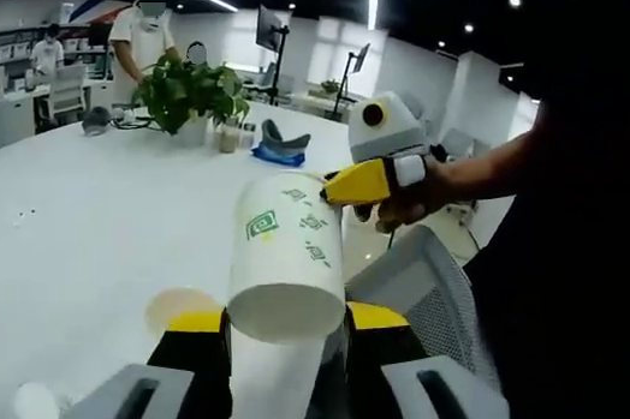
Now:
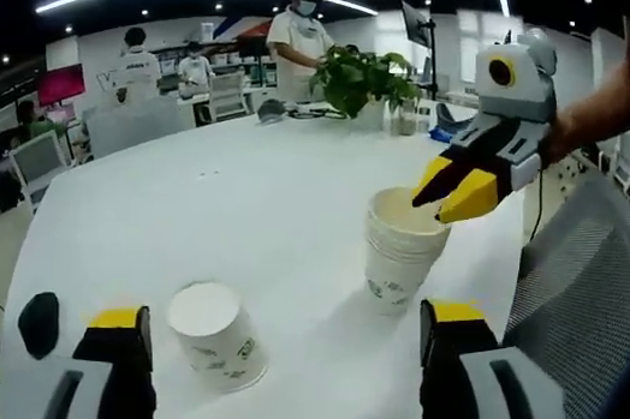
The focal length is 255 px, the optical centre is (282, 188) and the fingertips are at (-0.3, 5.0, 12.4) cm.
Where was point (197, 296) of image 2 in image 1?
[31, 401]
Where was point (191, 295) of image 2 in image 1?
[27, 398]
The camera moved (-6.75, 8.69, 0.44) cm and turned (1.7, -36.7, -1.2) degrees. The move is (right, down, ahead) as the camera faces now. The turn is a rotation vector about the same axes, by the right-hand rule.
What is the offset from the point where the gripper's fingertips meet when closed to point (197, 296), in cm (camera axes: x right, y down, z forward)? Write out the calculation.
In image 1: (31, 401)
Lens distortion: too large to triangulate
Estimated depth ~ 16.1 cm
Right of the camera ~ -6.0 cm
Down from the camera ~ 7.7 cm
From the fingertips = (right, down, depth) - fingertips = (-6.0, 7.7, 16.1) - (-0.3, 5.0, 12.4) = (-5.7, 2.7, 3.7) cm
Between the fingers? no
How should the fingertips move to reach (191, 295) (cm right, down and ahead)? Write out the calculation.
In image 1: (27, 398)
Lens distortion: too large to triangulate
Estimated depth ~ 16.2 cm
Right of the camera ~ -6.5 cm
Down from the camera ~ 7.7 cm
From the fingertips = (right, down, depth) - fingertips = (-6.5, 7.7, 16.2) - (-0.3, 5.0, 12.4) = (-6.2, 2.7, 3.8) cm
Between the fingers? no
